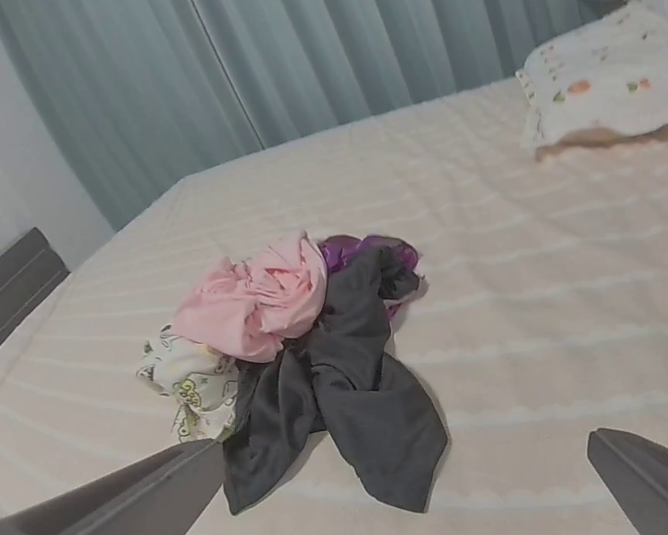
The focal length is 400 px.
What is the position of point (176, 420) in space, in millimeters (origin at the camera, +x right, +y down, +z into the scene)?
(-200, 191, 479)

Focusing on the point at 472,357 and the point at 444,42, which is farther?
the point at 444,42

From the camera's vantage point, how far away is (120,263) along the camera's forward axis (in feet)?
3.990

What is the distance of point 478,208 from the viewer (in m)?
0.598

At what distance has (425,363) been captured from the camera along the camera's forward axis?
0.415m

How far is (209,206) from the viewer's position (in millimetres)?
1268

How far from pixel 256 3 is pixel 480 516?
1893mm

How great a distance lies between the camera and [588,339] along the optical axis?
13.22 inches

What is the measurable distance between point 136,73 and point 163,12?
41.1 cm

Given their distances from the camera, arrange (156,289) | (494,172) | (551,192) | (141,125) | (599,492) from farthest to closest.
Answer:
(141,125), (156,289), (494,172), (551,192), (599,492)

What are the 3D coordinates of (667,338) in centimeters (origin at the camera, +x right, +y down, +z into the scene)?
(30.5, 7.1, 29.0)

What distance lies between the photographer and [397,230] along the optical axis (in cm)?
65.5

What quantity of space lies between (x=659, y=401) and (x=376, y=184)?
26.90 inches

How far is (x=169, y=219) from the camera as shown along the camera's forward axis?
54.33 inches

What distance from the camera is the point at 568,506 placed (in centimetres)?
23.9

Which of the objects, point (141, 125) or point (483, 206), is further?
point (141, 125)

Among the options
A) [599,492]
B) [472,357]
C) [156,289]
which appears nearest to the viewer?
[599,492]

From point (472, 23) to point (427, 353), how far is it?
4.690 feet

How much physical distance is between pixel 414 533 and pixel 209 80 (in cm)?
205.0

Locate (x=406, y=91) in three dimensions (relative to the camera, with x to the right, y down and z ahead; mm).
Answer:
(294, -745, 1580)

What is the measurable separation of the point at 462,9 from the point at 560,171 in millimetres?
1105

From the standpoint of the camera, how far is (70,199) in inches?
102.70

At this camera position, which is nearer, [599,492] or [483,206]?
[599,492]
